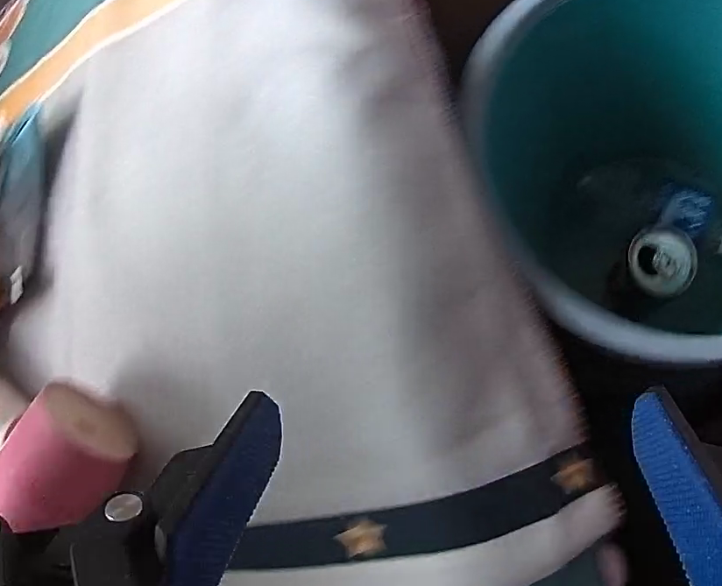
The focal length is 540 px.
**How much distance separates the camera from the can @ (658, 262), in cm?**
~37.9 cm

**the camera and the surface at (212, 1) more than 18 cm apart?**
yes

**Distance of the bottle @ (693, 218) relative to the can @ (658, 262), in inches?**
~2.1 in

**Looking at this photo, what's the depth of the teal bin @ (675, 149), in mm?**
~381 mm

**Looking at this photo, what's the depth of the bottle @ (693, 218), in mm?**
~379 mm

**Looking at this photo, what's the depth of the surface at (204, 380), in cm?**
~23.3 cm

